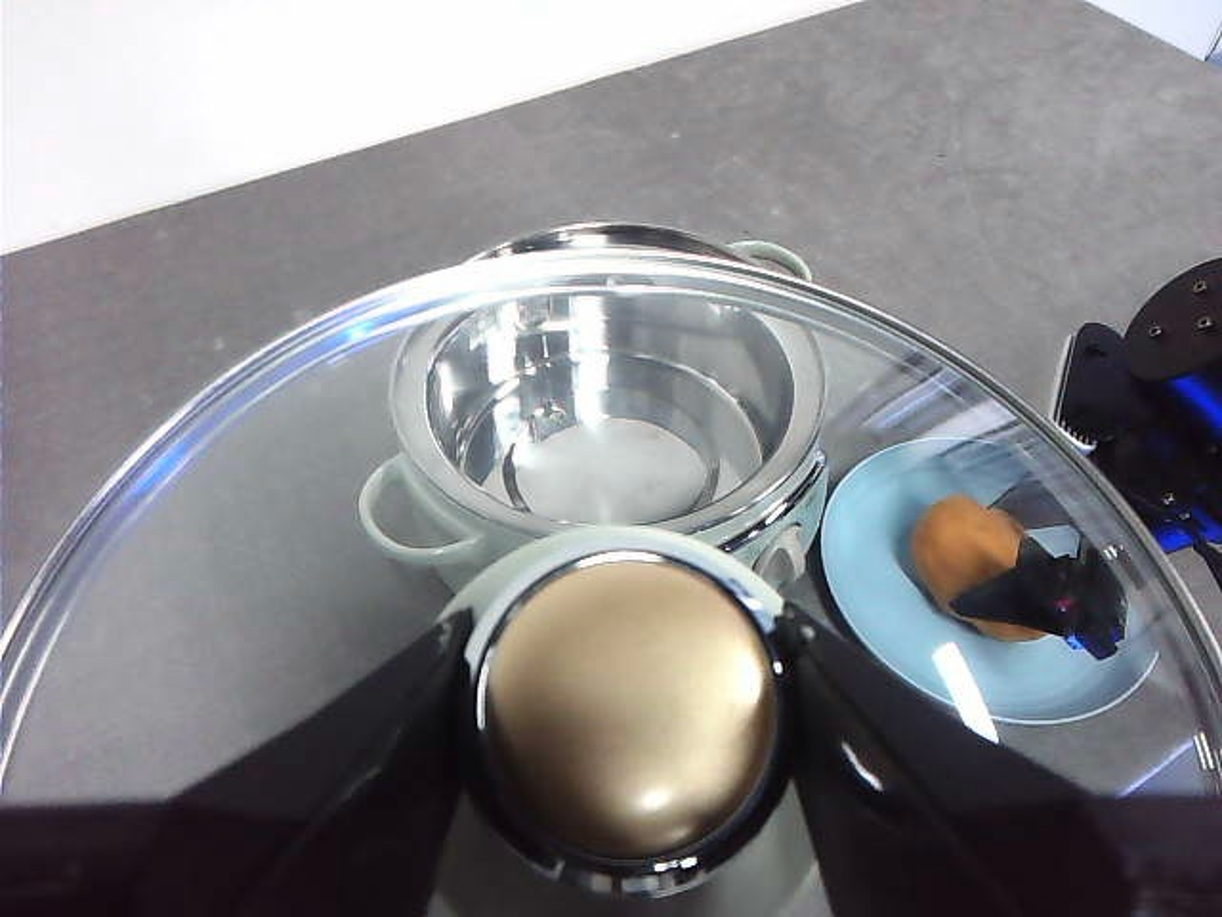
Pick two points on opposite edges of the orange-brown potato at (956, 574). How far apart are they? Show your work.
Actual size: about 5.5 cm
Edges: (923, 582), (1014, 562)
Apparent size = sqrt((1014 - 923)^2 + (582 - 562)^2) = 93 px
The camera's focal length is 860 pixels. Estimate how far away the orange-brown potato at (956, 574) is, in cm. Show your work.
Depth = focal length * actual size / apparent size = 860 * 5.5 / 93 = 50.9 cm
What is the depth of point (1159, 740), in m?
0.477
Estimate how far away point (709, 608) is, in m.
0.111
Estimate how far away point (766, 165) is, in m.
0.813
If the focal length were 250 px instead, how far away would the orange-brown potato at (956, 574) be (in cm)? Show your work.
Depth = focal length * actual size / apparent size = 250 * 5.5 / 93 = 14.8 cm
